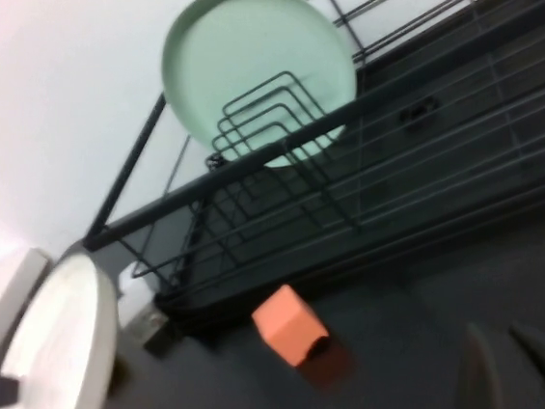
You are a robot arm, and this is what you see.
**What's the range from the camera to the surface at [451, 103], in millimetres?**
Around 541 millimetres

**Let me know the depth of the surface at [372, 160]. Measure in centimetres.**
Around 55.8 centimetres

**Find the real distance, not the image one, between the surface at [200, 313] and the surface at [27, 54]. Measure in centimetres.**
Around 40.5 centimetres

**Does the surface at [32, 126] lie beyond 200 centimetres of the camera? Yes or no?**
No

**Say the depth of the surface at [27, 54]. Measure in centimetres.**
Around 71.3 centimetres

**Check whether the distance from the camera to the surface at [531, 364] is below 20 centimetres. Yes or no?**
Yes

